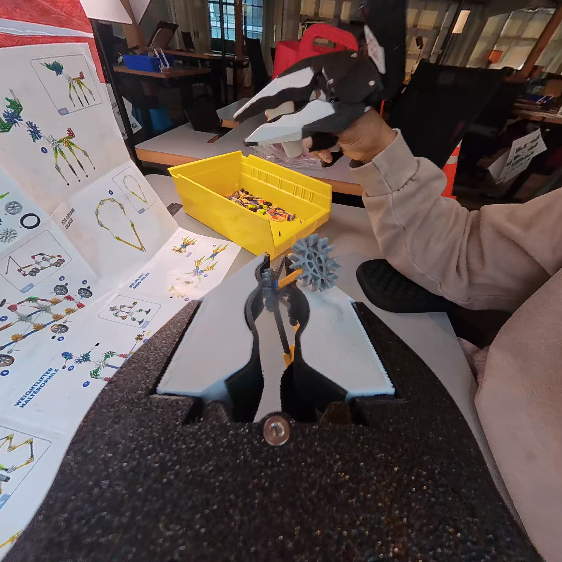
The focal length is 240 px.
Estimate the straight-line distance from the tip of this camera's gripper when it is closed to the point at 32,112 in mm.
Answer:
352

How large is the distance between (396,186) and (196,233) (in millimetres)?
394

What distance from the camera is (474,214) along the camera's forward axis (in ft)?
1.212

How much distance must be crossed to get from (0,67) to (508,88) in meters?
3.614

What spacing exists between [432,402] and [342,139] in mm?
324

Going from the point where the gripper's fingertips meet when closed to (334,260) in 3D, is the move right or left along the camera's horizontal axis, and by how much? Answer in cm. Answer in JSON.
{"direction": "right", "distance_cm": 2.1}

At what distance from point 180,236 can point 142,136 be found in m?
3.161

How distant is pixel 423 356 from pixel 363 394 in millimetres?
350

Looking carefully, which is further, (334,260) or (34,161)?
(34,161)

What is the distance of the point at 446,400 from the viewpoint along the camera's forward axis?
0.203 feet

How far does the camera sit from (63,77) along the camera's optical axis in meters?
0.292

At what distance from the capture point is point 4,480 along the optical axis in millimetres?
213

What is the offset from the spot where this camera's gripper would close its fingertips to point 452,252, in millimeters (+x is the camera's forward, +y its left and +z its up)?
(214, -268, 30)

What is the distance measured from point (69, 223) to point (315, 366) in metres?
0.401

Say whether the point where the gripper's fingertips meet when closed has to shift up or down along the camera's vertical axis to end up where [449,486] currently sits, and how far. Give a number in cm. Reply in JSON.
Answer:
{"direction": "down", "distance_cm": 5.3}

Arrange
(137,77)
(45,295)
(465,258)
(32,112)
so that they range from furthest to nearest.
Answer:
(137,77) → (465,258) → (45,295) → (32,112)

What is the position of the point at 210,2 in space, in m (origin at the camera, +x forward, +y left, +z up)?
(4.541, 1.350, 5.363)

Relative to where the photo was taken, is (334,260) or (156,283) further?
(156,283)

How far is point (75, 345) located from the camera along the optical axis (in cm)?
30.9

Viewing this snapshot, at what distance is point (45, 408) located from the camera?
256mm

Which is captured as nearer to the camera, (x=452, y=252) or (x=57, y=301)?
(x=57, y=301)

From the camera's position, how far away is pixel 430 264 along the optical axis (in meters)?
0.384

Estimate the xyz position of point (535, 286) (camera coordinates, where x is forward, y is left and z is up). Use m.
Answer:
(0.318, -0.343, -0.007)

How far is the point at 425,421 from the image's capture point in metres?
0.058

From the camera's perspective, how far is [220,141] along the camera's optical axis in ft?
2.593

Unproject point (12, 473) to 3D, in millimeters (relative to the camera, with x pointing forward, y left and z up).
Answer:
(217, 248, -177)

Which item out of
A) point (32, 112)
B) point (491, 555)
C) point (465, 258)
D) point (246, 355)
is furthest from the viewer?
point (465, 258)
